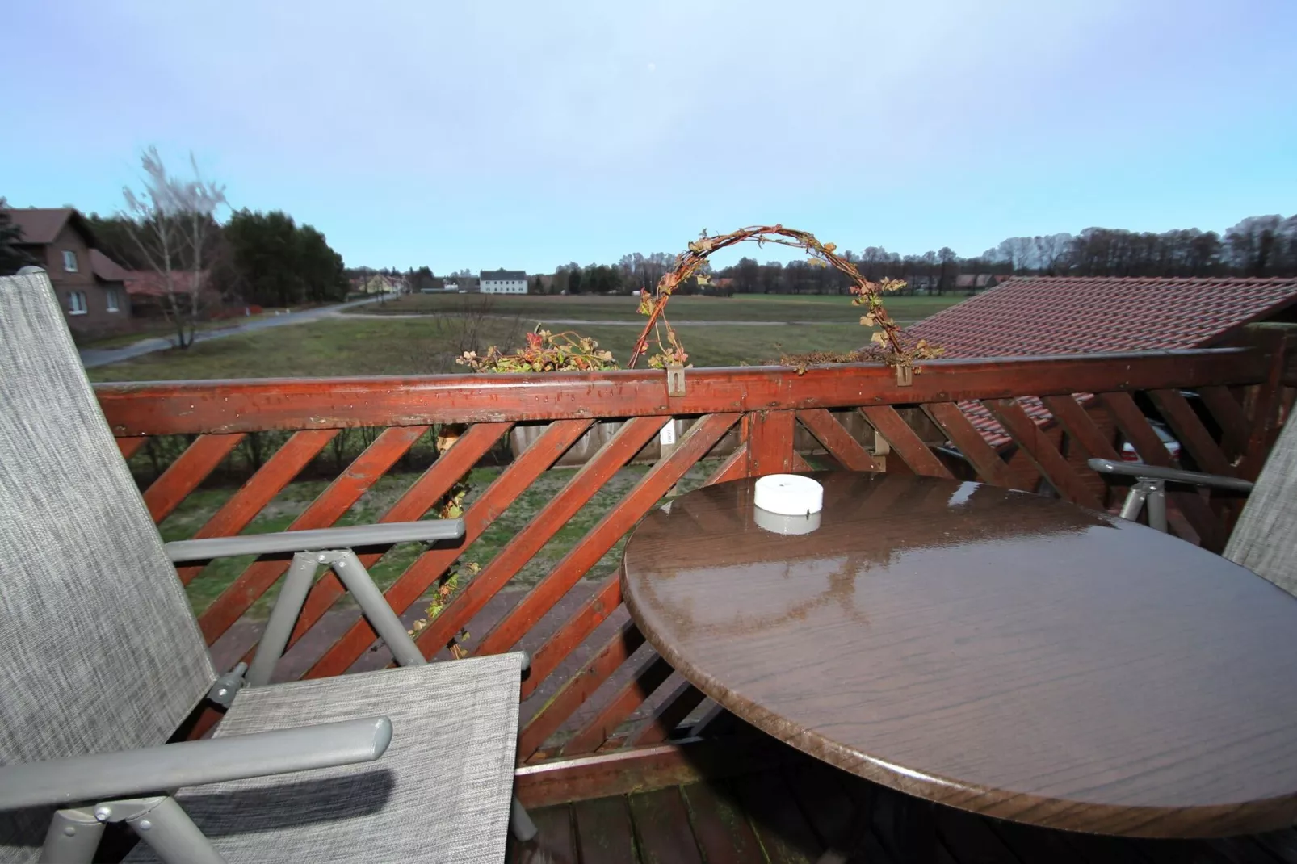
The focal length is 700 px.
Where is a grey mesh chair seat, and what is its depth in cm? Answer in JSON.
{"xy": [388, 790], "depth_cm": 78.9}
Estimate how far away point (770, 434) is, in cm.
110.4
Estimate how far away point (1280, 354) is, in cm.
138.5
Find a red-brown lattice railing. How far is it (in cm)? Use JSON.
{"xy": [641, 406], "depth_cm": 103.2}
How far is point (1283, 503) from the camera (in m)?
0.952
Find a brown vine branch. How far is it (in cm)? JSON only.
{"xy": [782, 237], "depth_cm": 110.3}
